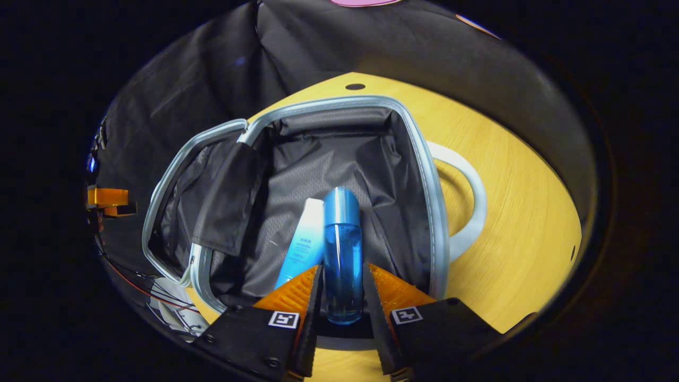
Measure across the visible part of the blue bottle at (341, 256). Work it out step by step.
True size ≈ 3.2 cm
Edges: (323, 256), (363, 256)
Apparent size = 363 - 323 = 40 px
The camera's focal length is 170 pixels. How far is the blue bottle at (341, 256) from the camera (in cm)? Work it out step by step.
Depth = focal length · true size / apparent size = 170 · 3.2 / 40 = 13.6 cm
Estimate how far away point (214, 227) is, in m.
0.140
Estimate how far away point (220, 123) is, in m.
0.609
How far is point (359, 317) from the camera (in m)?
0.105
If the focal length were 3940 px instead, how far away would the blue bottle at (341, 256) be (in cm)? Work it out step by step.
Depth = focal length · true size / apparent size = 3940 · 3.2 / 40 = 315.2 cm
